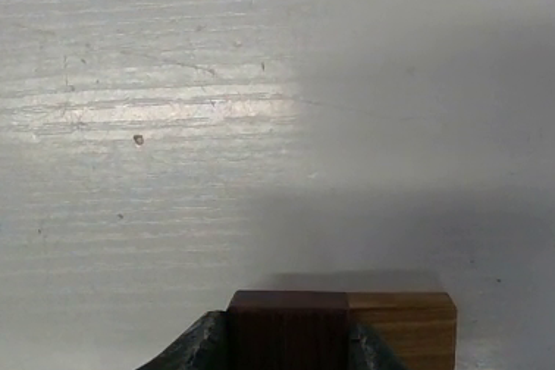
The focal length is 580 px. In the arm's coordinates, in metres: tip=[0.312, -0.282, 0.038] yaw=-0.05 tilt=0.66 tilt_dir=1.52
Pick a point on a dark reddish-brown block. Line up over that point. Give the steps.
Dark reddish-brown block: at (289, 336)
Going straight down, the gripper lands at: (287, 332)
Gap right in the image ≈ 0.001 m
Gap up in the image ≈ 0.000 m
Image right, in the arm's axes = (cos(yaw), sin(yaw)) = (cos(-0.05), sin(-0.05)) = (0.999, -0.050)
Image up, in the arm's axes = (-sin(yaw), cos(yaw)) = (0.050, 0.999)
Move = gap right · image right + gap up · image up = 0.001 · (0.999, -0.050) + 0.000 · (0.050, 0.999) = (0.001, 0.000) m
New position = tip + move = (0.312, -0.282) + (0.001, 0.000) = (0.313, -0.282) m
Distance to move = √(0.001² + 0.000²) = 0.001 m
Lined up before moving (within 0.02 m)? 0.001 < 0.02, so yes
